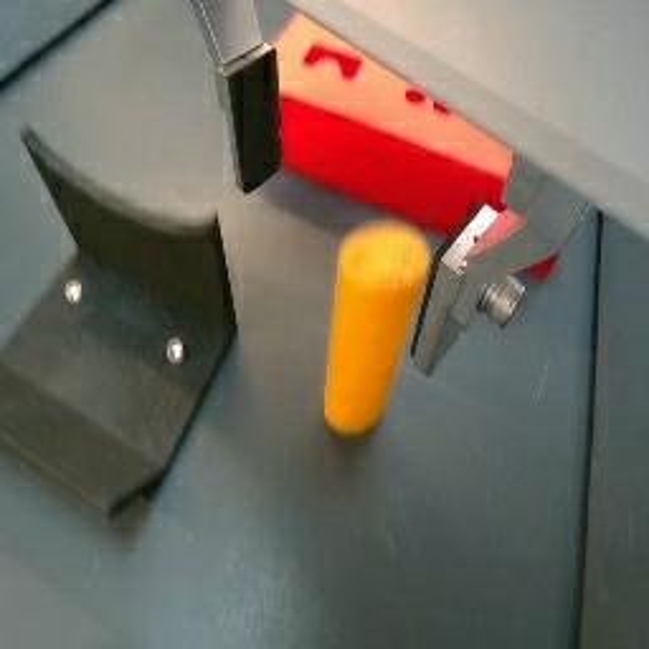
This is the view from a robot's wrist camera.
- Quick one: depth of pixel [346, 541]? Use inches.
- 7.8 inches
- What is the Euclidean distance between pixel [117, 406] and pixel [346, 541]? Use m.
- 0.134 metres
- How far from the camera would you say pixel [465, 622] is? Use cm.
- 18.5 centimetres
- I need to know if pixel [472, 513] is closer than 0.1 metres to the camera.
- No
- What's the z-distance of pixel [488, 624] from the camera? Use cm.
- 18.5 centimetres
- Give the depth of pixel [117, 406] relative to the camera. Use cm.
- 21.7 centimetres
